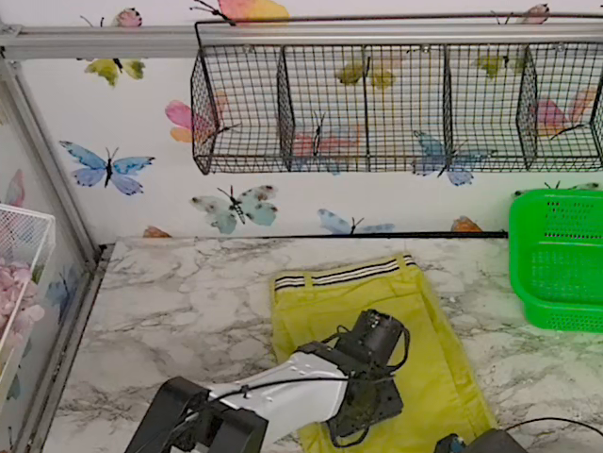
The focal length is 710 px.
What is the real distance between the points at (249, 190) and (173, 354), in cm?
30.4
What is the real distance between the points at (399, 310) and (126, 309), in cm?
45.0
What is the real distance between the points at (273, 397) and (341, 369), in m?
0.125
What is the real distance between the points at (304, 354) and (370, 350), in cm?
10.5
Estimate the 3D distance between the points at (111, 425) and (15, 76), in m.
0.505
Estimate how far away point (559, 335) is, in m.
1.120
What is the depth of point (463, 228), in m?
1.280
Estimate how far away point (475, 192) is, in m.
1.209
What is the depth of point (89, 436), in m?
1.010
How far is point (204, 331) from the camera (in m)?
1.119
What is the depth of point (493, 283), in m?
1.188
